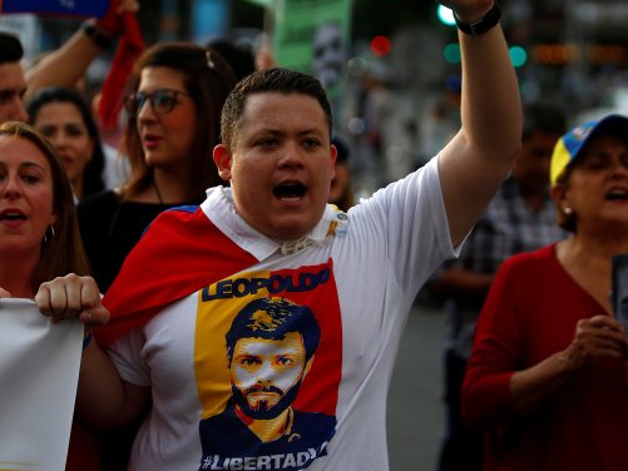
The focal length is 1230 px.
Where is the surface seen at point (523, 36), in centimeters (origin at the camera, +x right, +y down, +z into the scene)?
(636, -604, 3734)

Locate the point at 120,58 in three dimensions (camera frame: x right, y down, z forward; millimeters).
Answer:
(-847, -778, 5428)

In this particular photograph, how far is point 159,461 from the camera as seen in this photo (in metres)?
2.99

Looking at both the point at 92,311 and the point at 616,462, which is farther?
the point at 616,462

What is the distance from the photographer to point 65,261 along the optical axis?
128 inches

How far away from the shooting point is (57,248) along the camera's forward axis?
325cm

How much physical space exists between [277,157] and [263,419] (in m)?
0.62

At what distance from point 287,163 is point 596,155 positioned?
1.36m

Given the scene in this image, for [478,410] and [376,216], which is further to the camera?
[478,410]

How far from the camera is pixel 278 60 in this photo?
364 inches

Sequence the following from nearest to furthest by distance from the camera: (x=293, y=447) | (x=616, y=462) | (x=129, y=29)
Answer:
(x=293, y=447) → (x=616, y=462) → (x=129, y=29)

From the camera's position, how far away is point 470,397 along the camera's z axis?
3787 millimetres

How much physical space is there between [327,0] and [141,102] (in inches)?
210

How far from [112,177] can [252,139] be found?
3401 mm

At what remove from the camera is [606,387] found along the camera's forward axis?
3.58 metres

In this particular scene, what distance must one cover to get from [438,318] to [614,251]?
850 centimetres

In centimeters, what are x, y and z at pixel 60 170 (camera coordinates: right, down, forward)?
(-67, -17, 328)

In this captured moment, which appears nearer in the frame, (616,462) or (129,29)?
(616,462)

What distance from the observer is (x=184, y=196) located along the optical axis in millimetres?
3954

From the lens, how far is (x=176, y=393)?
9.66 ft

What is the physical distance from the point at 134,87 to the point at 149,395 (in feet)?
4.37

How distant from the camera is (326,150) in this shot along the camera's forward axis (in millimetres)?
2997

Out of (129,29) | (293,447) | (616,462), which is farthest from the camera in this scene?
(129,29)
